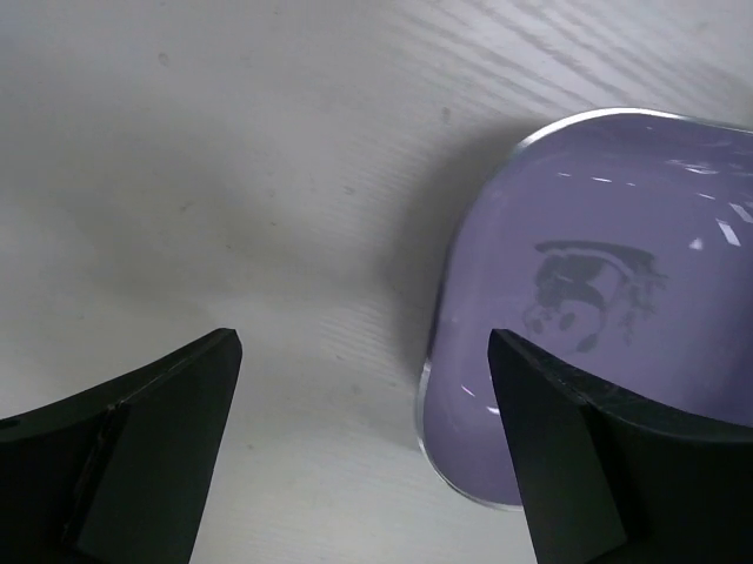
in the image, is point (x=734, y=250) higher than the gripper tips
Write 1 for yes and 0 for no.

1

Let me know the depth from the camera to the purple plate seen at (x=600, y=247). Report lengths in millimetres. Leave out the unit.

176

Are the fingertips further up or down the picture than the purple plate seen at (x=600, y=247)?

down

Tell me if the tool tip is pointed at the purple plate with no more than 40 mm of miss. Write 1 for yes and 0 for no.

0

